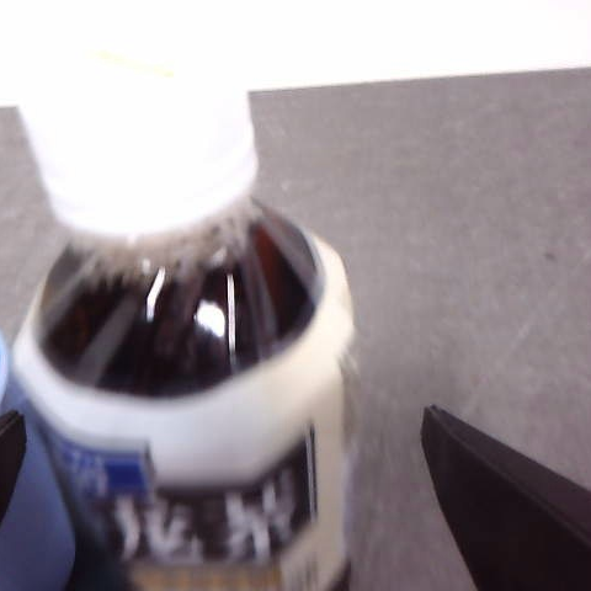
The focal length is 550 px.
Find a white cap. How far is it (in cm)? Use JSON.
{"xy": [143, 148], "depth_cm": 8.9}
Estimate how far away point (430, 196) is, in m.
0.402
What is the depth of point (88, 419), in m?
0.092
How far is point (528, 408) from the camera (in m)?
0.261
